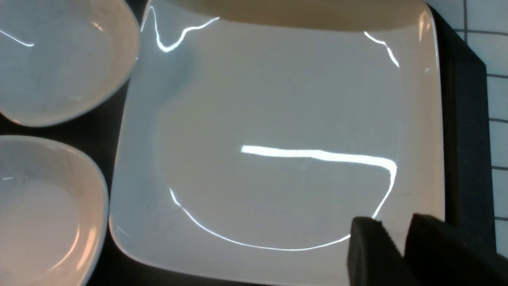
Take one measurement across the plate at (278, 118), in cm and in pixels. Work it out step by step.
Actual size ≈ 24.8 cm
Edges: (118, 143), (443, 143)
Size in pixels = 443 - 118 = 325 px
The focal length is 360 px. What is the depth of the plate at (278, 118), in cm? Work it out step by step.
Distance from the camera = focal length × actual size / size in pixels = 360 × 24.8 / 325 = 27.5 cm
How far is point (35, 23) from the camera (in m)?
0.30
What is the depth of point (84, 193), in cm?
27.5
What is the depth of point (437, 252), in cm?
8.9
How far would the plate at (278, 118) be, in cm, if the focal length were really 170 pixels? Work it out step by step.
Distance from the camera = focal length × actual size / size in pixels = 170 × 24.8 / 325 = 13.0 cm
